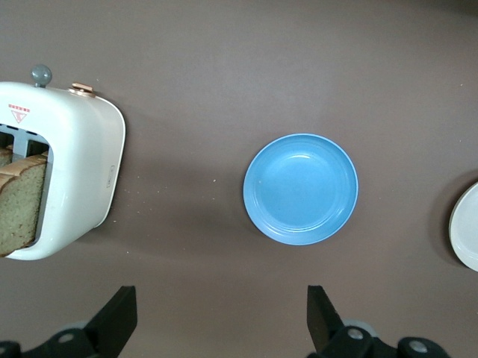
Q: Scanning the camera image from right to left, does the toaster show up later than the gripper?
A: yes
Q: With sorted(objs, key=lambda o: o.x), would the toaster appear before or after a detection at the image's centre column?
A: before
